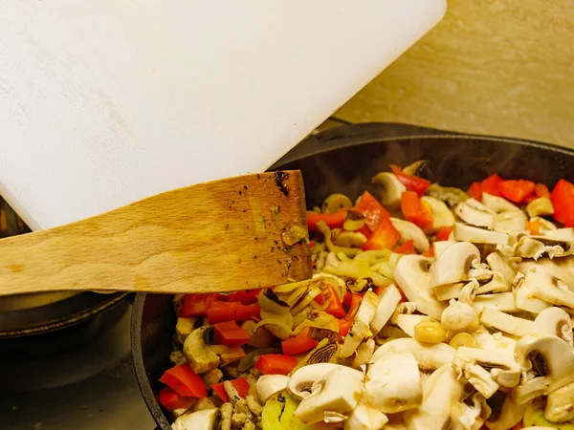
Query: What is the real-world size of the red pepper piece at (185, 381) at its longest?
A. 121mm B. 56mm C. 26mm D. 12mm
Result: C
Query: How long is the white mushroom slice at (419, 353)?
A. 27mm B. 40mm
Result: B
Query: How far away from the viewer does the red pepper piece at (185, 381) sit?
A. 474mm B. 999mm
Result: A
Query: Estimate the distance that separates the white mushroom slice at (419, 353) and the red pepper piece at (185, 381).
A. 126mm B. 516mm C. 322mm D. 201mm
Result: A
